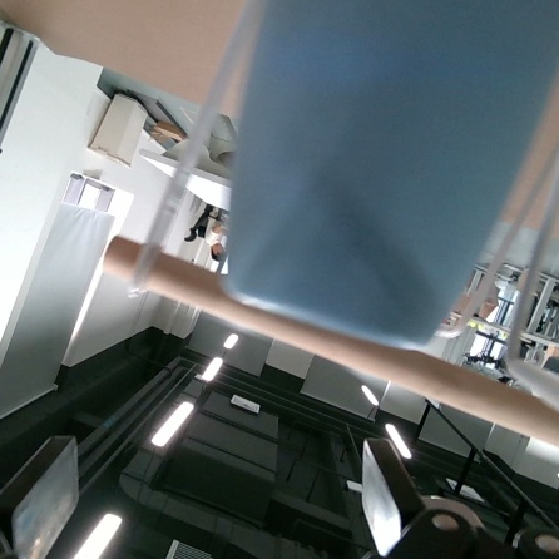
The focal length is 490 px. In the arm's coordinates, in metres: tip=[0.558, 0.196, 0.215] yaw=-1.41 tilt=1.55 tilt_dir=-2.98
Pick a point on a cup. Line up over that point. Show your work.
Cup: pixel (401, 133)
Where the gripper would land: above the picture
Gap right in the picture ≈ 0.007 m
Gap up in the picture ≈ 0.050 m (measured parallel to the ground, though from here the point appears below the landing spot)
Picture right, in the arm's axes = (cos(yaw), sin(yaw)) = (cos(-1.41), sin(-1.41)) = (0.160, -0.987)
Picture up, in the arm's axes = (-sin(yaw), cos(yaw)) = (0.987, 0.160)
Move = gap right · picture right + gap up · picture up = 0.007 · (0.160, -0.987) + 0.050 · (0.987, 0.160) = (0.050, 0.001) m
Target = tip + move = (0.558, 0.196) + (0.050, 0.001) = (0.608, 0.197) m
Length of the move = √(0.050² + 0.001²) = 0.050 m
Lined up already (within 0.02 m)? 0.050 ≥ 0.02, so no
